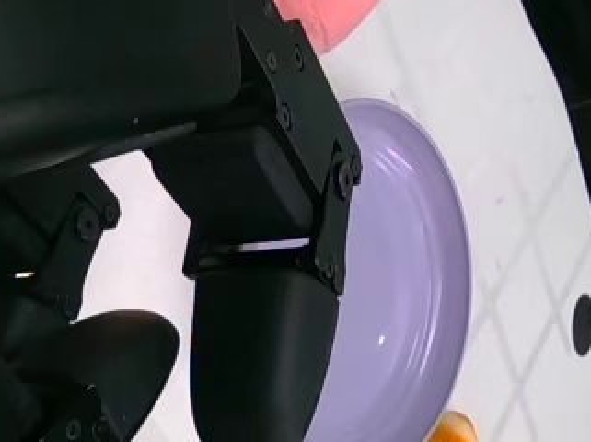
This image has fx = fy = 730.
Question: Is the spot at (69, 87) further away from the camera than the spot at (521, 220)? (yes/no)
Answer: no

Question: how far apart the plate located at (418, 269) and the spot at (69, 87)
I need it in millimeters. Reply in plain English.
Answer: The estimated distance from the spot at (69, 87) to the plate located at (418, 269) is 395 mm.

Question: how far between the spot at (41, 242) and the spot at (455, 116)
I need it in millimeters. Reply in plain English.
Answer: distance from the spot at (41, 242) to the spot at (455, 116) is roughly 412 mm

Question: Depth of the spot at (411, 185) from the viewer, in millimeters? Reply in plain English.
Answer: The picture puts the spot at (411, 185) at a depth of 445 mm.

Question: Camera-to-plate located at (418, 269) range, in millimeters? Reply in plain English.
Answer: The camera is separated from the plate located at (418, 269) by 451 mm.

